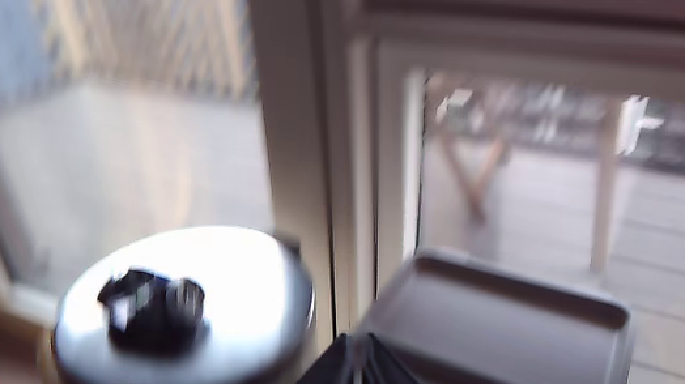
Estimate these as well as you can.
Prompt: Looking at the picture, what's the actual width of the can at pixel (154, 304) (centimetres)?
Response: About 11.8 cm.

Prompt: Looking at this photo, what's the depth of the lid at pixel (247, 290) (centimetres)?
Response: About 72.0 cm.

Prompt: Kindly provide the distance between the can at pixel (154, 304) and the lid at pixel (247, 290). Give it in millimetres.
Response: About 120 mm.

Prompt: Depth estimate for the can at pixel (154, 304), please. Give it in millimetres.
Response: About 634 mm.

